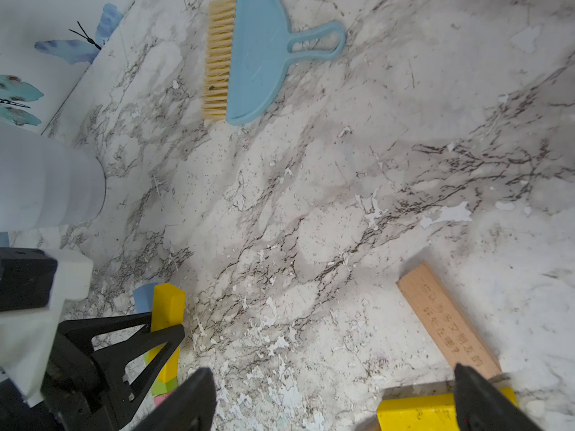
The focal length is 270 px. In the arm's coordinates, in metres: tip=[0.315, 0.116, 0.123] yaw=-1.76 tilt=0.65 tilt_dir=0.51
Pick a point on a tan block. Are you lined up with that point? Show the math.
Tan block: pixel (447, 322)
Where the gripper would land, going straight down: (398, 309)
Error right in the picture ≈ 0.035 m
Error up in the picture ≈ -0.001 m
Picture right, in the arm's axes = (cos(yaw), sin(yaw)) = (cos(-1.76), sin(-1.76)) = (-0.188, -0.982)
Picture up, in the arm's axes = (-sin(yaw), cos(yaw)) = (0.982, -0.188)
Move = error right * picture right + error up * picture up = 0.035 * (-0.188, -0.982) + (-0.001) * (0.982, -0.188) = (-0.008, -0.034) m
Target = tip + move = (0.315, 0.116) + (-0.008, -0.034) = (0.307, 0.082) m
Distance to move = sqrt((-0.008)^2 + (-0.034)^2) = 0.035 m
Lined up (within 0.02 m)? 0.035 >= 0.02, so no
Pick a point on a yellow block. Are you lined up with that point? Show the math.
Yellow block: pixel (419, 426)
Where the gripper would land, going straight down: (398, 309)
Error right in the picture ≈ 0.017 m
Error up in the picture ≈ -0.070 m
Picture right, in the arm's axes = (cos(yaw), sin(yaw)) = (cos(-1.76), sin(-1.76)) = (-0.188, -0.982)
Picture up, in the arm's axes = (-sin(yaw), cos(yaw)) = (0.982, -0.188)
Move = error right * picture right + error up * picture up = 0.017 * (-0.188, -0.982) + (-0.070) * (0.982, -0.188) = (-0.072, -0.004) m
Target = tip + move = (0.315, 0.116) + (-0.072, -0.004) = (0.243, 0.112) m
Distance to move = sqrt((-0.072)^2 + (-0.004)^2) = 0.072 m
Lined up (within 0.02 m)? 0.072 >= 0.02, so no
